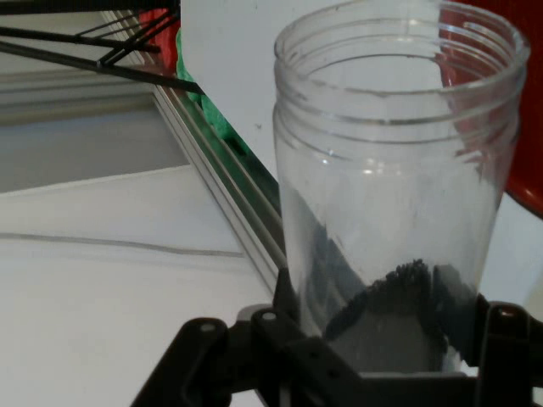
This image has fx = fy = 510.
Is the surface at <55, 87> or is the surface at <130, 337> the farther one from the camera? the surface at <55, 87>
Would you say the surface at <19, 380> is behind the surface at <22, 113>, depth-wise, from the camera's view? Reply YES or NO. NO
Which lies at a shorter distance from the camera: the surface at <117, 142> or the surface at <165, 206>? the surface at <165, 206>
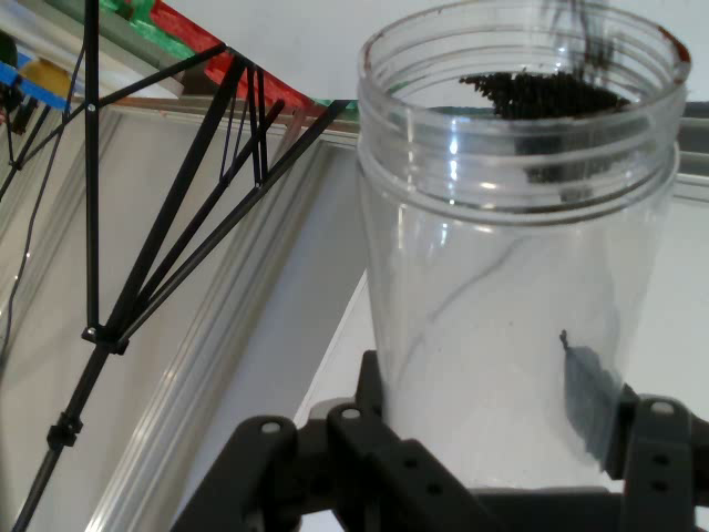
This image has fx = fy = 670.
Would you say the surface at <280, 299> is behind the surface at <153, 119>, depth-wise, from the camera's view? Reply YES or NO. NO
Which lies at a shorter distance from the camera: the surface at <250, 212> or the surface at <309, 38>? the surface at <309, 38>
